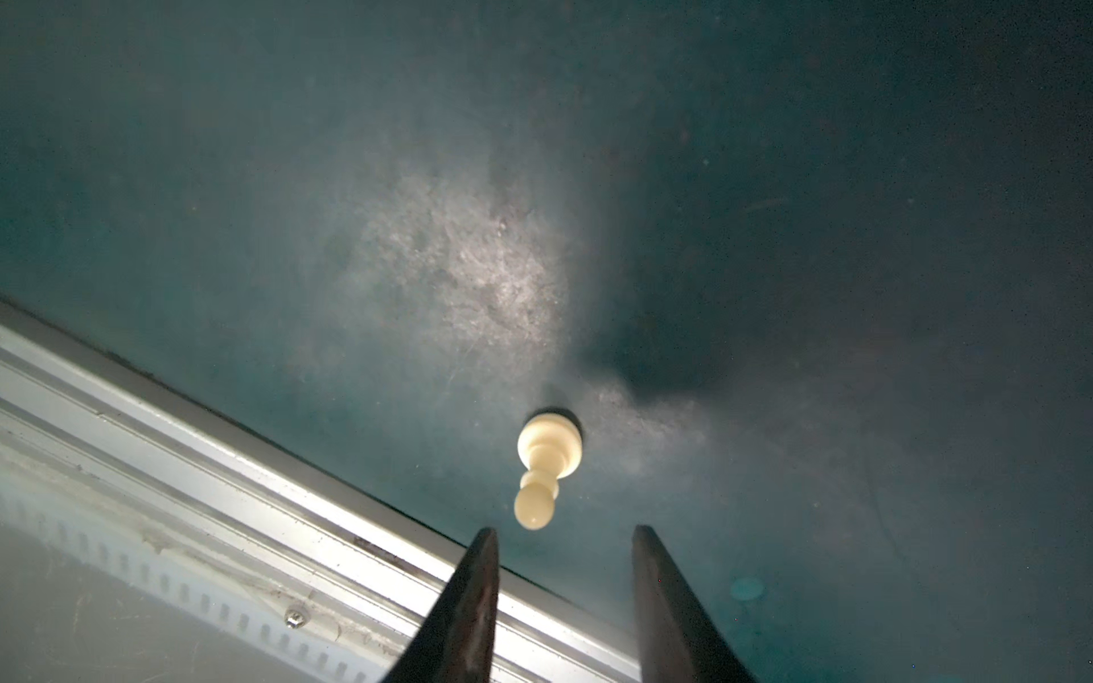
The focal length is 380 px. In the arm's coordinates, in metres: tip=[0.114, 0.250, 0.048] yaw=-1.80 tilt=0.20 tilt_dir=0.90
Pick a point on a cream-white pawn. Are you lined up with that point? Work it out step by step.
Cream-white pawn: at (548, 447)
Spot straight below the gripper: (571, 472)
Offset right in the picture ≈ -0.008 m
Offset up in the picture ≈ 0.005 m
Picture right, in the arm's axes = (cos(yaw), sin(yaw)) = (cos(-1.80), sin(-1.80)) = (-0.227, -0.974)
Picture up, in the arm's axes = (-sin(yaw), cos(yaw)) = (0.974, -0.227)
Move = offset right * picture right + offset up * picture up = -0.008 * (-0.227, -0.974) + 0.005 * (0.974, -0.227) = (0.007, 0.007) m
Target = tip + move = (0.114, 0.250) + (0.007, 0.007) = (0.121, 0.257) m
Length of the move = sqrt(0.007^2 + 0.007^2) = 0.010 m
Lined up (within 0.02 m)? 0.010 < 0.02, so yes
